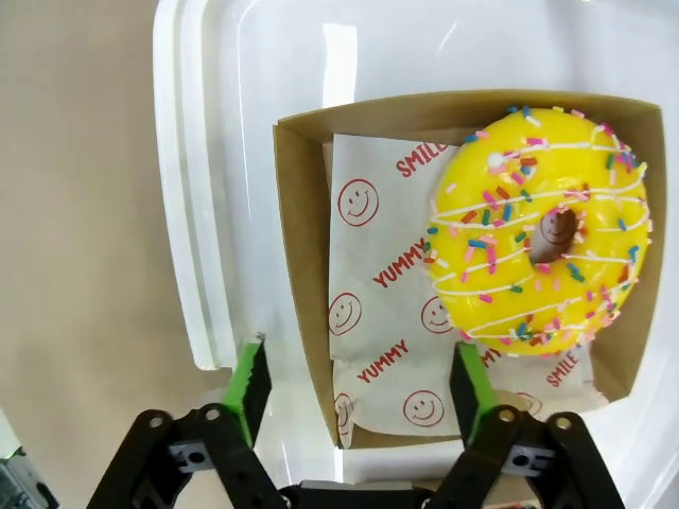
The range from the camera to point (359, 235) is 0.15 meters.
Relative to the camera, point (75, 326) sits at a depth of 0.19 meters.
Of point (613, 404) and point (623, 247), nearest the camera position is point (623, 247).
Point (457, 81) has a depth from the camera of 0.13 meters.
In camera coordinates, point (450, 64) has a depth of 0.13 meters.
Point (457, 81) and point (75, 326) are 0.23 meters apart.
